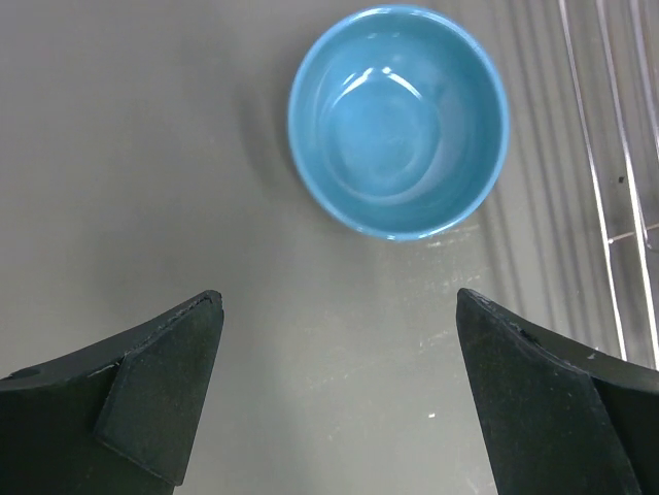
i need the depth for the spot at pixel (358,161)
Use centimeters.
Roughly 23.6 centimeters
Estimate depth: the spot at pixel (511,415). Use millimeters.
Roughly 101 millimeters
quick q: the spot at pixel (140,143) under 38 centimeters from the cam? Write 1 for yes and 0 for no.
1
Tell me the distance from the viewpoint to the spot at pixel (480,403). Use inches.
Roughly 4.8 inches
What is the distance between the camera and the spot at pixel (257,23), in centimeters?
Roughly 22.3 centimeters
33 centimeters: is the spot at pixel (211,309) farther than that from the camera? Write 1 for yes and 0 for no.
0
